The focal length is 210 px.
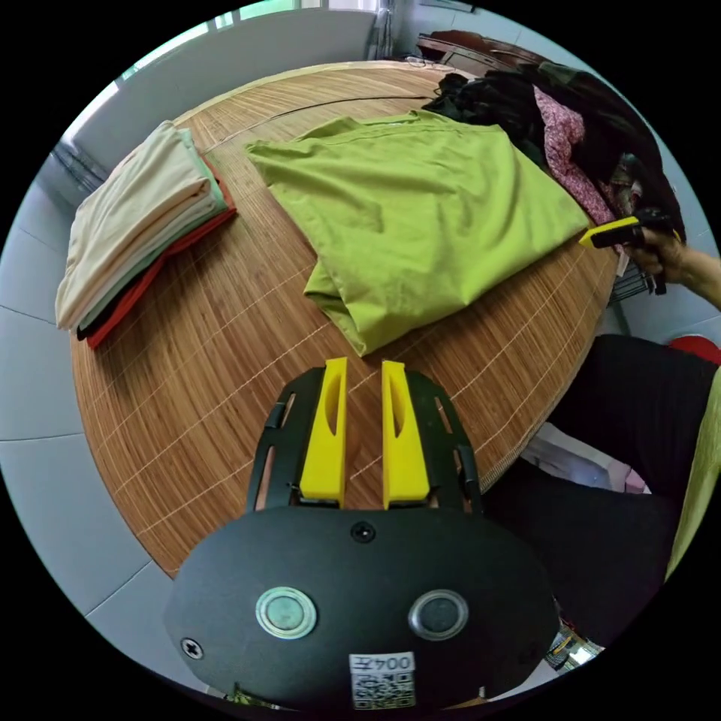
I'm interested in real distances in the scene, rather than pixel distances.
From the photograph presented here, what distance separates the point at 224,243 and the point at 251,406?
8.48 inches

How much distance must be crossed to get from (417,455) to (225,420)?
0.21 metres

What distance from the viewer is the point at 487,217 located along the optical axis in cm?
23.3

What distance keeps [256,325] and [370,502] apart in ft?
0.73

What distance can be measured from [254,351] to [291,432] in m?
0.16

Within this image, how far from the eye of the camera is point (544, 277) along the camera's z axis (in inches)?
9.42

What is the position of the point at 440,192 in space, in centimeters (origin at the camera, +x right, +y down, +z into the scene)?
(10.9, -24.8, 22.7)

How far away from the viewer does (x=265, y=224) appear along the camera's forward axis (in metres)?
0.22

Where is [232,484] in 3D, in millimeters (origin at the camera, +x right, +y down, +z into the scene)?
(-145, 128, 187)

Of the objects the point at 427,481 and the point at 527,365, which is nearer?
the point at 427,481

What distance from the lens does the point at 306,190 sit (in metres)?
0.21

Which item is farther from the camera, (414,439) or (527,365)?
(527,365)

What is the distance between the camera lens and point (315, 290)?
201 millimetres

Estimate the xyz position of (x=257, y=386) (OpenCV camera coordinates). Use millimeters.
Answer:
(-108, 19, 202)

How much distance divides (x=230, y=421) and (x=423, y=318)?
227mm

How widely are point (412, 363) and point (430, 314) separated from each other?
53 mm

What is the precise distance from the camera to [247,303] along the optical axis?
0.21 m

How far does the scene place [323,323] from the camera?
212 millimetres

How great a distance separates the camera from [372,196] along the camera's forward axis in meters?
0.22

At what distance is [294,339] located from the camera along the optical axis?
0.21 meters
